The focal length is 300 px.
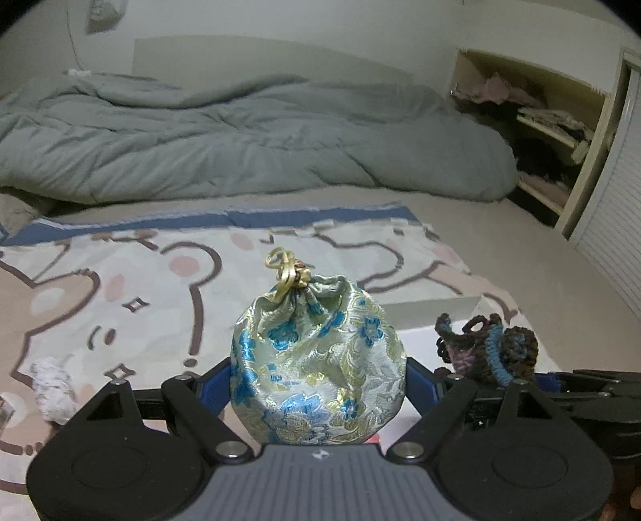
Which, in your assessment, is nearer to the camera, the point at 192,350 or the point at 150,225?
the point at 192,350

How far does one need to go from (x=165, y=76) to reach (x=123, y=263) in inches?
33.38

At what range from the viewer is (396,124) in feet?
2.935

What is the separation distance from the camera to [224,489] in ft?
0.154

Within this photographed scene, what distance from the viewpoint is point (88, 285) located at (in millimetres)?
320

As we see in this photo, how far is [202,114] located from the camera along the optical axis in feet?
2.275

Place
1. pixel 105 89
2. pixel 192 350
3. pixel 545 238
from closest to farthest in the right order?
pixel 192 350
pixel 105 89
pixel 545 238

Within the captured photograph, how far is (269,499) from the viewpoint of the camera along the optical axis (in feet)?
0.149

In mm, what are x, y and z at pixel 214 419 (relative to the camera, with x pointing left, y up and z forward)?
(29, -35, 74)

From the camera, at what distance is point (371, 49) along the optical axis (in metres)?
0.920

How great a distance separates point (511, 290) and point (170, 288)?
24.28 inches

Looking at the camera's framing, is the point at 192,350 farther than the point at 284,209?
No

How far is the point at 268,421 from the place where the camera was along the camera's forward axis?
4.37 inches

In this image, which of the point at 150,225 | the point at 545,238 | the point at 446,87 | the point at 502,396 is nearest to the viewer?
the point at 502,396

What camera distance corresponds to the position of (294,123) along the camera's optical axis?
2.248 feet

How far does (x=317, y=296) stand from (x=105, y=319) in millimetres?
307

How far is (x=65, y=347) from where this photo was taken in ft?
0.822

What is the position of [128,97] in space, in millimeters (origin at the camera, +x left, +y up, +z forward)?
(541, 552, 579)

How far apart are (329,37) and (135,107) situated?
76.0 cm

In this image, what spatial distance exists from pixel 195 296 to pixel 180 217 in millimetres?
212

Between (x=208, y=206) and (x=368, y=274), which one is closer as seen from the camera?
(x=368, y=274)

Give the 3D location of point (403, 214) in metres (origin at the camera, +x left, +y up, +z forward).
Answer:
(-0.190, 0.178, 0.646)

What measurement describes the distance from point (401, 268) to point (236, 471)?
461 mm
